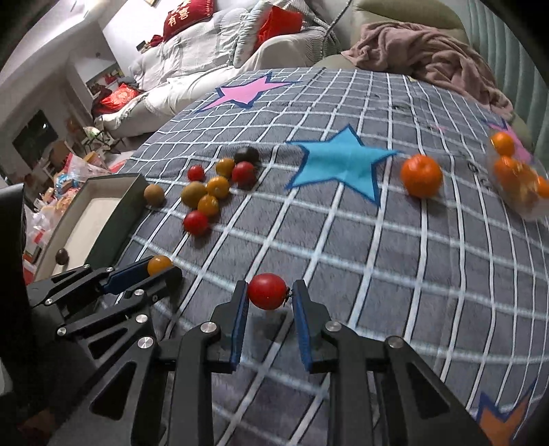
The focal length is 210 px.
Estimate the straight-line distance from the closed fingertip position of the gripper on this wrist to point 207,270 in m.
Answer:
0.06

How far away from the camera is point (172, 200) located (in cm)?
22.4

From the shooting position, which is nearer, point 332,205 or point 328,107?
point 332,205

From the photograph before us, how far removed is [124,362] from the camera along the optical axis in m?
0.05

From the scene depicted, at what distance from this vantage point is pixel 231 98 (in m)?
0.38

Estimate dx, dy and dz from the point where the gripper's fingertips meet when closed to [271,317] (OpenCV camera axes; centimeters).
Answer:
(0.1, 1.8, 0.2)

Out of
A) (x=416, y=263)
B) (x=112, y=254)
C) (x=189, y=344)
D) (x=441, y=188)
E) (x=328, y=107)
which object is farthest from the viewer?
(x=328, y=107)

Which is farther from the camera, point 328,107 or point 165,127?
point 165,127

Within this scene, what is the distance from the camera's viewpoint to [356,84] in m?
0.31

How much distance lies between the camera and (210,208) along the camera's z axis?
18.4cm

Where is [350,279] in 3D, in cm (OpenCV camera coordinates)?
(5.4, 3.0, 13.2)

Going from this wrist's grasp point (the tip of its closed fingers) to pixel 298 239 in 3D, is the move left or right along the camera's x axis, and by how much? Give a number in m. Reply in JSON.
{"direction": "right", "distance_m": 0.021}

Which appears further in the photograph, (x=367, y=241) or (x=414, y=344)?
(x=367, y=241)

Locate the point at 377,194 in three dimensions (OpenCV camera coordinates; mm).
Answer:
(93, -34, 164)

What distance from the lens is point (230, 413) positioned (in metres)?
0.10

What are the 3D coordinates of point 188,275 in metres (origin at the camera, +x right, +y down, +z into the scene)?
(-0.066, 0.034, 0.164)

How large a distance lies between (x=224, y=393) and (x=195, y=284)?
0.09m

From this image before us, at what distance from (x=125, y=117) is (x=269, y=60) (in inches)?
67.37

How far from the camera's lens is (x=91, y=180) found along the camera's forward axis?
0.28 meters

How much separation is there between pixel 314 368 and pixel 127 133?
8.605 ft

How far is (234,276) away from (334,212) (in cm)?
9.3

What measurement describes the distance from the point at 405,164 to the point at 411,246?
2.84 inches

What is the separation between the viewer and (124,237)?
21.1cm

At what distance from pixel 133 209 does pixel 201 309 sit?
16.2 centimetres

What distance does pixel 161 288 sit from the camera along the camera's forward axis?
13.2 cm

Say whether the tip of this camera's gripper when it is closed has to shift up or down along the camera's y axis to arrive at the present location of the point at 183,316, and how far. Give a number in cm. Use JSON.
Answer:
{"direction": "down", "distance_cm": 2.7}

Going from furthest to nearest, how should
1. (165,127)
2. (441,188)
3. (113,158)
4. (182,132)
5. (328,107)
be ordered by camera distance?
1. (113,158)
2. (165,127)
3. (182,132)
4. (328,107)
5. (441,188)
